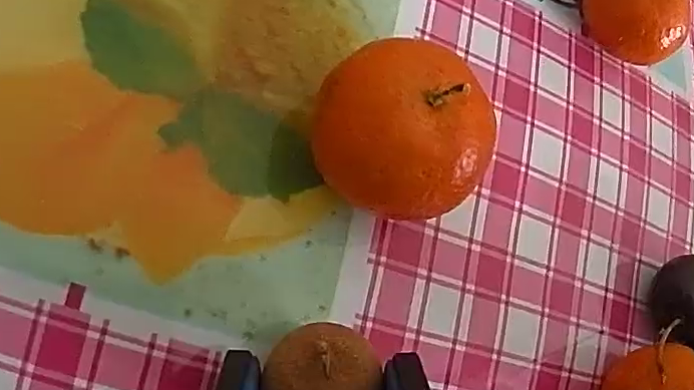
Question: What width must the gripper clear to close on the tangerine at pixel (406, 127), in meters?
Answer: 0.038

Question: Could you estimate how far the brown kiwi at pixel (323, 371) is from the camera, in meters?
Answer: 0.110

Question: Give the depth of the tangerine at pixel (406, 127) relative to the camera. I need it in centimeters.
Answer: 11.8

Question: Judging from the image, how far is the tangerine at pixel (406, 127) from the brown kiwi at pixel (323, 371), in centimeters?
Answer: 4.9

